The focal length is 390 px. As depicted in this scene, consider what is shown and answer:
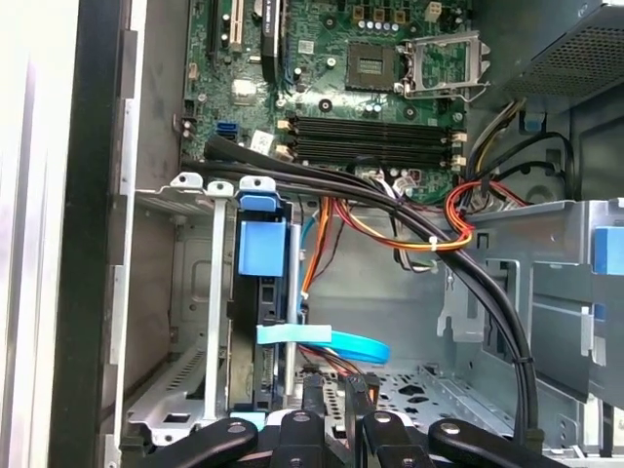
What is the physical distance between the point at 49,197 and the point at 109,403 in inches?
9.42

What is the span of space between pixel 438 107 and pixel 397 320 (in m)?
0.193

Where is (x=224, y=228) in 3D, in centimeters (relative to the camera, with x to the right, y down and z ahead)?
(-4.3, -0.5, 19.1)

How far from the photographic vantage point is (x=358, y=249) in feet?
1.152

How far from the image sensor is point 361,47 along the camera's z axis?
0.335m

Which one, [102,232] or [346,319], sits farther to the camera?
[346,319]

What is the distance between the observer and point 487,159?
344 mm

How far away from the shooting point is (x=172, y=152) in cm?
30.8

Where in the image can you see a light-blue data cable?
[336, 342]

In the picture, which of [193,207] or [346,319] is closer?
[193,207]

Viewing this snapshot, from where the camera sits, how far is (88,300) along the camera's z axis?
16.5 cm

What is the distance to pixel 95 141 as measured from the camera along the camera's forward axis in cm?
16.7

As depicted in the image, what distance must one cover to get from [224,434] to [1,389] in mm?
339

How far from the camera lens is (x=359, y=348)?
0.183 meters

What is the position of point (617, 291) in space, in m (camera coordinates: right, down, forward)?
(0.138, 0.024, 0.173)

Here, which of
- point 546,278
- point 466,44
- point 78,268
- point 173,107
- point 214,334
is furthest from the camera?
point 466,44

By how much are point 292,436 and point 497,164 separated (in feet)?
0.989

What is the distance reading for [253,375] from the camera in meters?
0.190
